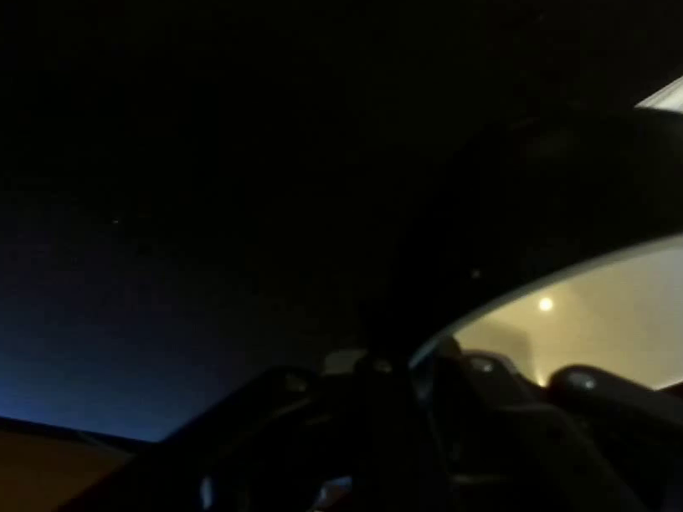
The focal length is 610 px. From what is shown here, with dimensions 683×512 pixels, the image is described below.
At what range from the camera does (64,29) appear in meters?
0.268

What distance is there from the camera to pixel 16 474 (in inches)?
35.43

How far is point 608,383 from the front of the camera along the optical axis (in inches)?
4.83

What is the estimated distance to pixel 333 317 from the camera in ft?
1.308

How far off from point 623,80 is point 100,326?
1.072 feet

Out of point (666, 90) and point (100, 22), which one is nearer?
point (100, 22)

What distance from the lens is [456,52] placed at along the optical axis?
304mm

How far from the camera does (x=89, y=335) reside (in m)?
0.377

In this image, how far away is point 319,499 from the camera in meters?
0.124

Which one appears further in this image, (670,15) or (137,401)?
(137,401)

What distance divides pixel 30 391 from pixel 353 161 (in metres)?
0.267

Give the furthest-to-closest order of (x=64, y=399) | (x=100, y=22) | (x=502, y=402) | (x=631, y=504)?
(x=64, y=399)
(x=100, y=22)
(x=502, y=402)
(x=631, y=504)

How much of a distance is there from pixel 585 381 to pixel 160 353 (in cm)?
32.1

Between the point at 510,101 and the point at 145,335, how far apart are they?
25.5cm

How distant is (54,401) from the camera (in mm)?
405

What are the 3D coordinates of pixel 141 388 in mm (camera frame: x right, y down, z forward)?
(-138, 91, 409)

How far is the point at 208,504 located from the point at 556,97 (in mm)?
295

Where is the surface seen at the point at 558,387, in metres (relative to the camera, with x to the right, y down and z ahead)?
(0.042, 0.026, 0.124)

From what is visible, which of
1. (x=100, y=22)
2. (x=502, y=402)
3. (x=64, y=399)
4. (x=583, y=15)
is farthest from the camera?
(x=64, y=399)

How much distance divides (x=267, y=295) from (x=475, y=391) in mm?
269

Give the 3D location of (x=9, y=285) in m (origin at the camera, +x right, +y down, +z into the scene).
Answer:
(-0.195, 0.017, 0.346)

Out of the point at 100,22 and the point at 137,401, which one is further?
the point at 137,401

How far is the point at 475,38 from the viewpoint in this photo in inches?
11.87
